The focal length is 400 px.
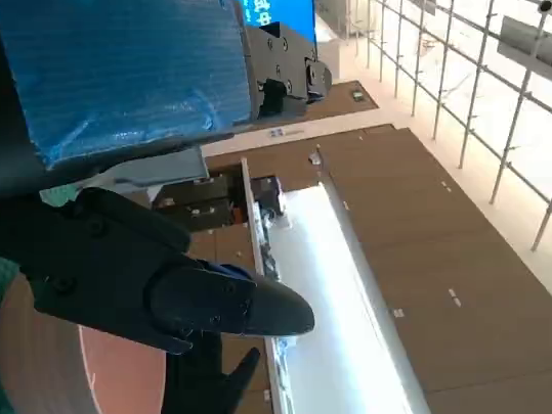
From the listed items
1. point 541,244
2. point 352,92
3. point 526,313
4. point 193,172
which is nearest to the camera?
point 193,172

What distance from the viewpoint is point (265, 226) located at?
326.8cm

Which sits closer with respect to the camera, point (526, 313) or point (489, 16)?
point (526, 313)

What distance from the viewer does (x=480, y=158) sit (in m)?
3.655

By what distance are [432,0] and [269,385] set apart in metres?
3.882

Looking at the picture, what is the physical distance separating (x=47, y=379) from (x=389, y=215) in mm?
2857

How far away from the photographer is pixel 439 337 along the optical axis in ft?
7.103

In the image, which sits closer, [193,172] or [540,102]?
[193,172]

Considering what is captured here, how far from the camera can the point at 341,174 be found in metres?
3.413

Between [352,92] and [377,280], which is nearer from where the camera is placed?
[377,280]

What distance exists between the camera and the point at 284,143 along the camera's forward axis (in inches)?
163.94

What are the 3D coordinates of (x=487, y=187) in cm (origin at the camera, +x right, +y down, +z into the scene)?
(174.6, -16.0, 335.8)

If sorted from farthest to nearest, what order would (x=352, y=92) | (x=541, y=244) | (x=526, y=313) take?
1. (x=352, y=92)
2. (x=541, y=244)
3. (x=526, y=313)

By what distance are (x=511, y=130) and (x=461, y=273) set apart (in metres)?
1.471

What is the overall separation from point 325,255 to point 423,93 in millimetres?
2515

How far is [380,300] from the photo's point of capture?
2.420 metres

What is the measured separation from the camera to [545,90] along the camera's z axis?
2.950 meters

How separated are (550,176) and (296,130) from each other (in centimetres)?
231.2

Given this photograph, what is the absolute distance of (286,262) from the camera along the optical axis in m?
2.969

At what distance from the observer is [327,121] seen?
4.447 meters

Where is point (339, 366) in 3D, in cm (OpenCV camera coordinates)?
(36.7, 92.8, 232.6)

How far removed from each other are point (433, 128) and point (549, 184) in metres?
1.374

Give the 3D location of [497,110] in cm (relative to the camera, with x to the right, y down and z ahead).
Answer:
(185.5, -80.8, 342.4)
